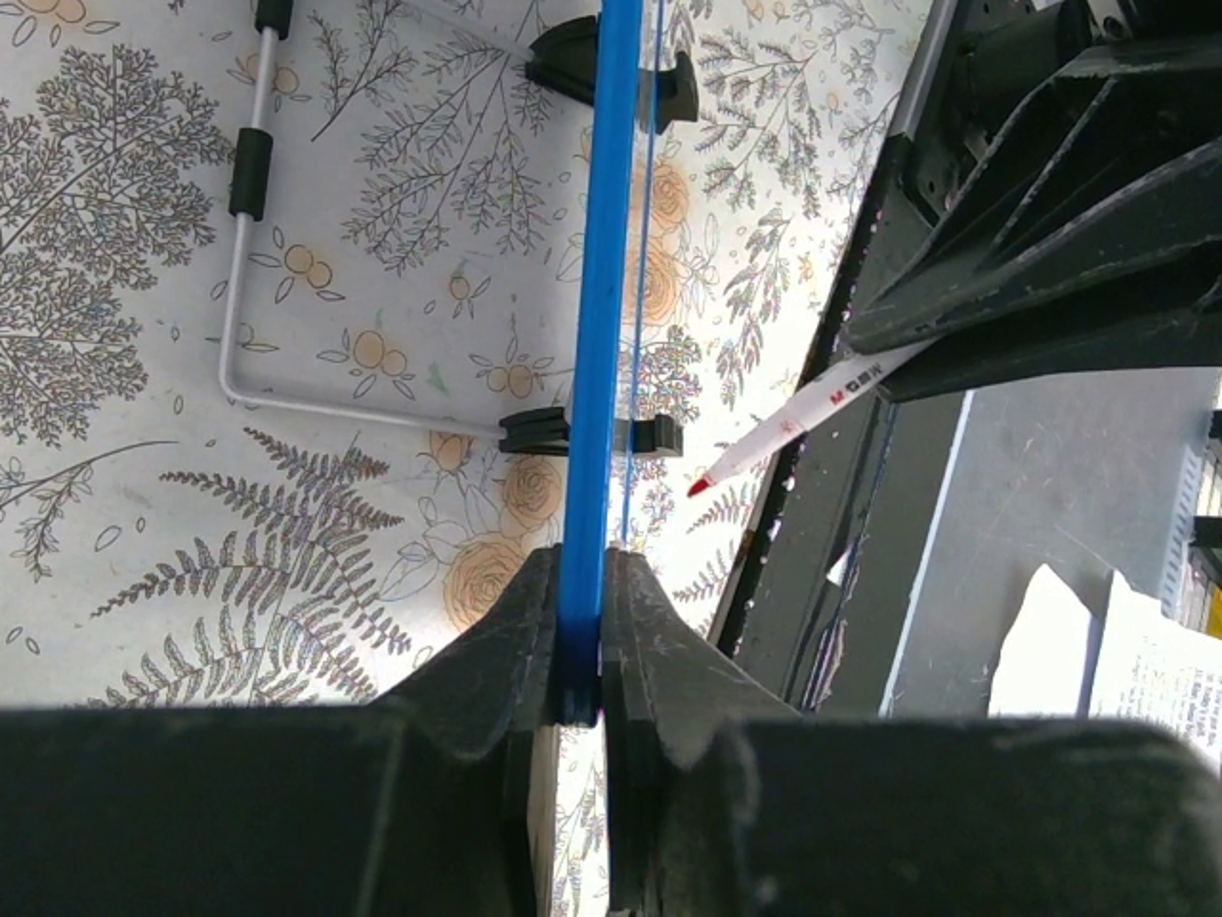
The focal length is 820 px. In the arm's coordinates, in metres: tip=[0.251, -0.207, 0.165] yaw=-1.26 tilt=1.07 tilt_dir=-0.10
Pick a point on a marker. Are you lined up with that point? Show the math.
Marker: at (854, 373)
Where the gripper would land if lowered vertically: (328, 544)
Offset right in the image ≈ 0.086 m
Offset up in the image ≈ 0.046 m
Image right, in the arm's axes = (cos(yaw), sin(yaw)) = (cos(-1.26), sin(-1.26)) = (0.306, -0.952)
Image up, in the arm's axes = (-sin(yaw), cos(yaw)) = (0.952, 0.306)
Move = offset right × image right + offset up × image up = 0.086 × (0.306, -0.952) + 0.046 × (0.952, 0.306) = (0.070, -0.068) m
Goal = tip + move = (0.251, -0.207) + (0.070, -0.068) = (0.321, -0.275) m
Length of the move = √(0.070² + (-0.068)²) = 0.098 m
Lined up (within 0.02 m)? 0.098 ≥ 0.02, so no
